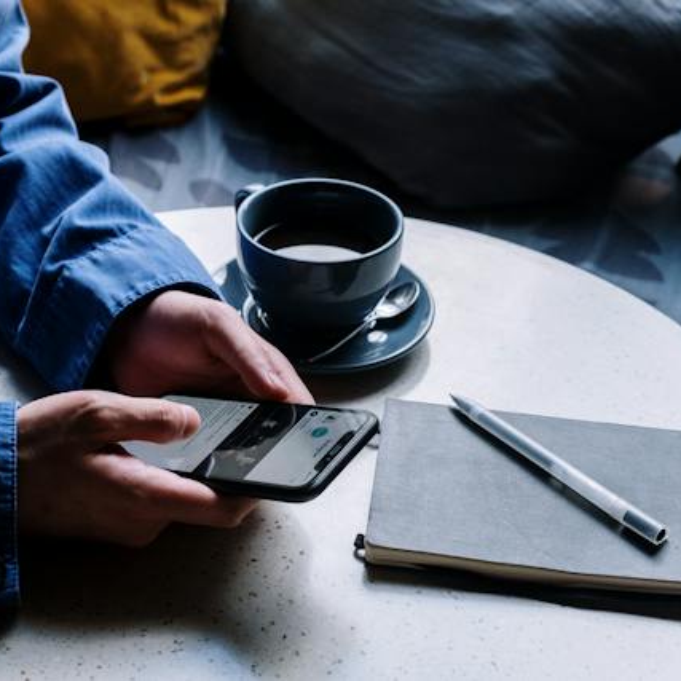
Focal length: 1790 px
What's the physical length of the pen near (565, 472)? 139 millimeters
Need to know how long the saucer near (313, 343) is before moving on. 122 millimeters
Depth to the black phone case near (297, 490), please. 933 millimeters
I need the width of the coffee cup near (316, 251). 100 millimeters
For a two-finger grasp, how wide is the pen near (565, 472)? 11 millimeters
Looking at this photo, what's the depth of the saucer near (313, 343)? 1097 millimeters
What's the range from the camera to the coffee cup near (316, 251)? 1112 millimeters
